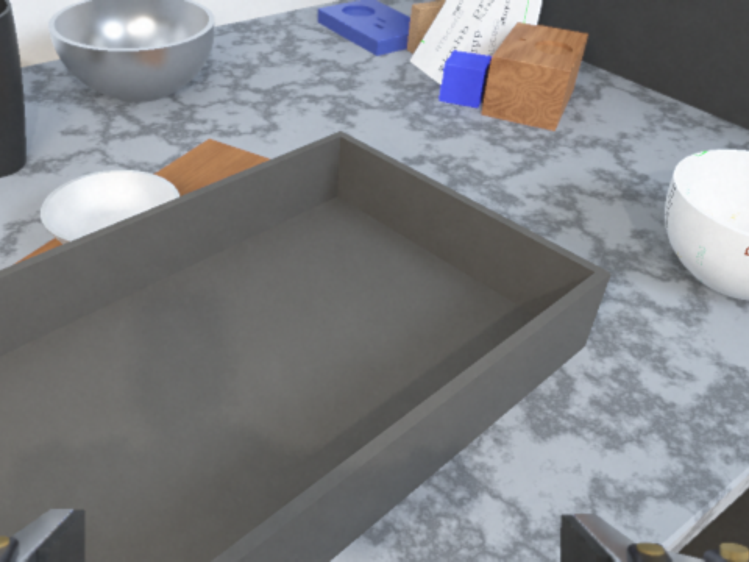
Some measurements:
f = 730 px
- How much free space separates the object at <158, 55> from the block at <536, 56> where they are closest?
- ~23.1 centimetres.
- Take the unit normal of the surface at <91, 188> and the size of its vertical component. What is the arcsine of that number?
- ~27 degrees.
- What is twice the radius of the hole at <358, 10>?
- ~3.6 centimetres.
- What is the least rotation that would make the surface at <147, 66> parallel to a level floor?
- ~80 degrees.
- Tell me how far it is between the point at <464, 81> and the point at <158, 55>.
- ~25.7 centimetres.
